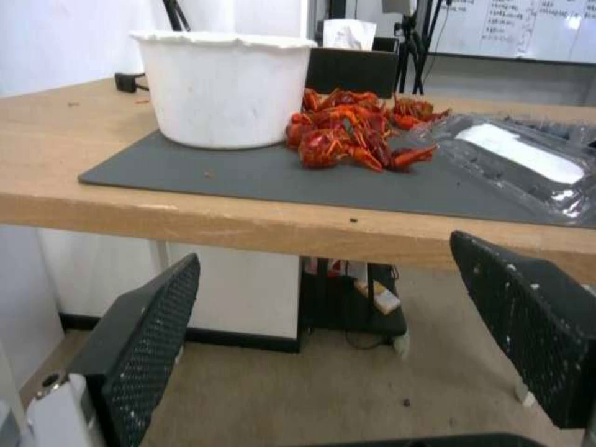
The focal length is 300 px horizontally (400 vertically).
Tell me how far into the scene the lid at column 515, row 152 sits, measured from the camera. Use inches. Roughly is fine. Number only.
12

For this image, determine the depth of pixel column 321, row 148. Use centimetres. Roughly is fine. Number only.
31

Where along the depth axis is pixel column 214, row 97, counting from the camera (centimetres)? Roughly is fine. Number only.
33

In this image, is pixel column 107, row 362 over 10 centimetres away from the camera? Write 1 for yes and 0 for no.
0

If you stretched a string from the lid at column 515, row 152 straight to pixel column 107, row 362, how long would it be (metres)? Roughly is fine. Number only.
0.37

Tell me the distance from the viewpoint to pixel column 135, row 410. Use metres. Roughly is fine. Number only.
0.07

